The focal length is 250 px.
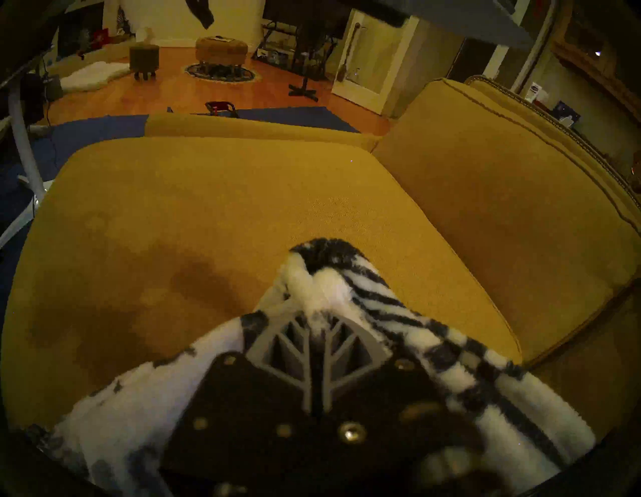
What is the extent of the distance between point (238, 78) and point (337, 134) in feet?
9.506

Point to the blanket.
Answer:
(347, 288)

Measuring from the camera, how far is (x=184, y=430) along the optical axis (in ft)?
0.162

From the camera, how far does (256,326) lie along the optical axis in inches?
4.12

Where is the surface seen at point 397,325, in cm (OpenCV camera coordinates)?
(3.6, 3.5, 10.5)

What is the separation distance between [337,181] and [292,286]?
1.171ft

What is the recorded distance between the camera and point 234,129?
0.540 m

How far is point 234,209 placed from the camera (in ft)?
1.072

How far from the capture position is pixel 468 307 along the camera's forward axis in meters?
0.328

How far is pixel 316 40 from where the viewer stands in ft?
10.182

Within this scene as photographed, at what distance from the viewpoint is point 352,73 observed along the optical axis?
3.098 metres

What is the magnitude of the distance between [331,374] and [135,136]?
1998mm

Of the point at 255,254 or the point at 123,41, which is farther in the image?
the point at 123,41

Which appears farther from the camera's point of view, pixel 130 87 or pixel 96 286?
pixel 130 87

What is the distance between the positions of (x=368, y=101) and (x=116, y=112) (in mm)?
2801

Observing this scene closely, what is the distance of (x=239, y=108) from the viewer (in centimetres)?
218.4

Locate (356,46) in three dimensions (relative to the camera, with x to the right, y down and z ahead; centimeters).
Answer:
(53.1, -262.8, 287.7)

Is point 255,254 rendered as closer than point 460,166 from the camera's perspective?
Yes
